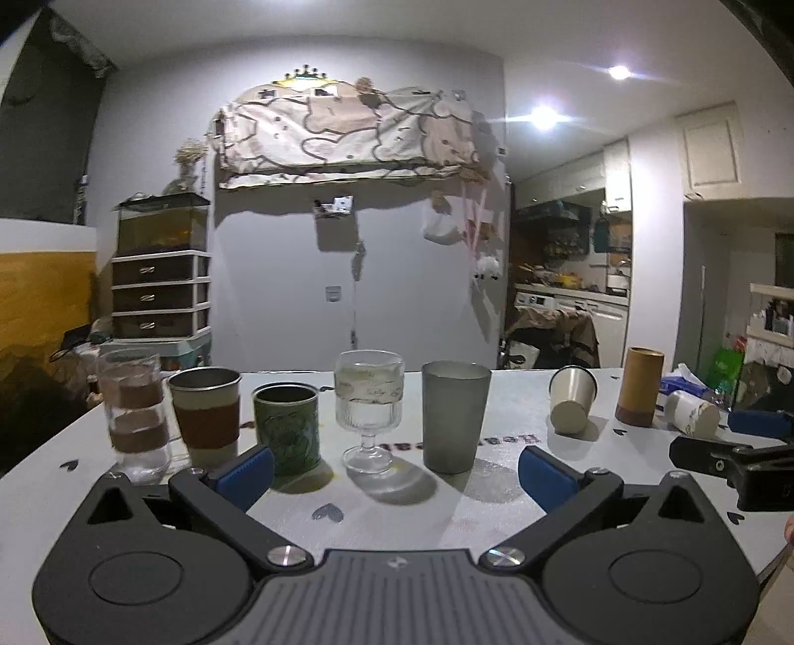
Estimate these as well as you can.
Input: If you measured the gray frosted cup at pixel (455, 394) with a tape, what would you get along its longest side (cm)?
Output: 12.3
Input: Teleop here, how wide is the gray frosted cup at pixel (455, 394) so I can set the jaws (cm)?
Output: 6.3
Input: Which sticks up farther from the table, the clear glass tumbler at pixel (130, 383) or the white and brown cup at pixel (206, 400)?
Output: clear glass tumbler
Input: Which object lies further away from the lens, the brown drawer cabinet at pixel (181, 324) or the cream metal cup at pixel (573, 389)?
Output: brown drawer cabinet
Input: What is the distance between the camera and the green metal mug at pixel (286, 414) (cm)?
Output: 35.2
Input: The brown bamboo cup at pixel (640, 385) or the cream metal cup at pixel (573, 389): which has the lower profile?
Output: cream metal cup
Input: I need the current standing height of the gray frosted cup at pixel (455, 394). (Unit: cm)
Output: 10.7
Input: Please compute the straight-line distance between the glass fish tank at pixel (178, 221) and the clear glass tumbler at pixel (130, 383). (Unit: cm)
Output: 92.6
